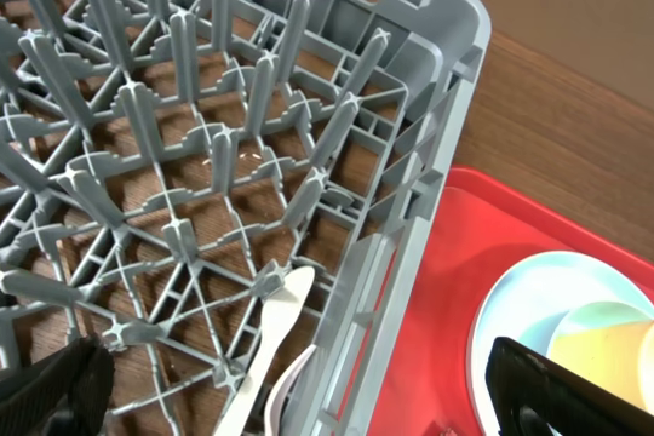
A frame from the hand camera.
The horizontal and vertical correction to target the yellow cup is 7.3 in to the right and 3.7 in down.
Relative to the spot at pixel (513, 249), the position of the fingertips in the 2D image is lower.
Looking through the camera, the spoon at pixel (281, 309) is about 9.2 in away.
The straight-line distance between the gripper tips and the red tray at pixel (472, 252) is 10.3 in.
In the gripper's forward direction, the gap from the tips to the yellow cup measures 3.6 in.
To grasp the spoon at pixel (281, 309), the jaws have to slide left.
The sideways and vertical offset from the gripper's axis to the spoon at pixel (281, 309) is 0.4 in to the left and 3.1 in down.
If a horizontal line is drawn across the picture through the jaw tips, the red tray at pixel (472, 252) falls above it.
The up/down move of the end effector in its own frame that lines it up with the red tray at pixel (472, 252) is 3.6 in down.
